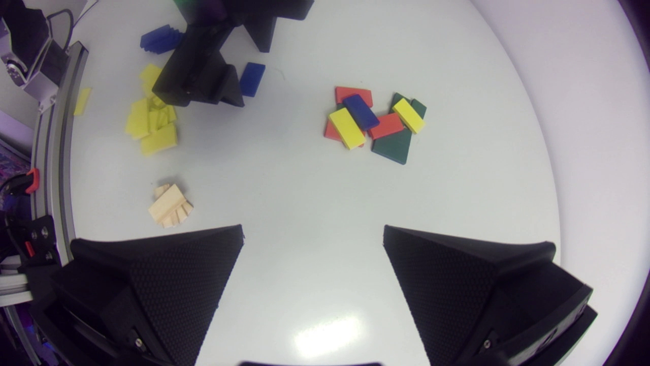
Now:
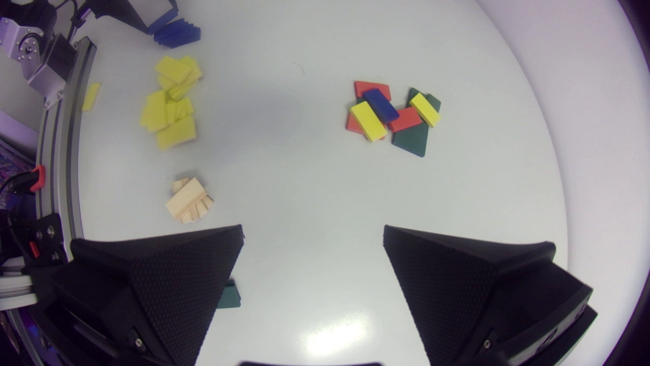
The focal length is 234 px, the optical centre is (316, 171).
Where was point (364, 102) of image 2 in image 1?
[344, 109]
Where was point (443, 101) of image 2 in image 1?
[429, 106]
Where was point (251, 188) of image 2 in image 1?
[229, 195]
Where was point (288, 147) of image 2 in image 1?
[266, 154]
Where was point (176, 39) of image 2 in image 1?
[161, 45]
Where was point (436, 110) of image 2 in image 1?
[421, 115]
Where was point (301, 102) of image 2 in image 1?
[280, 109]
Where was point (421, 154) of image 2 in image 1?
[403, 161]
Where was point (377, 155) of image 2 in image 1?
[356, 161]
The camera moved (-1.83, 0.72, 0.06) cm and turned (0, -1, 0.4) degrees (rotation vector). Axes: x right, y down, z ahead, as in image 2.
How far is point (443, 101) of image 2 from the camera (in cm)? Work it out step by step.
Same point in image 1: (429, 106)
Lens distortion: too large to triangulate
Depth by eye ≈ 27.2 cm
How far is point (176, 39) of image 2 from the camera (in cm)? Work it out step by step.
Same point in image 1: (161, 45)
Lens distortion: too large to triangulate
Depth by eye ≈ 21.5 cm
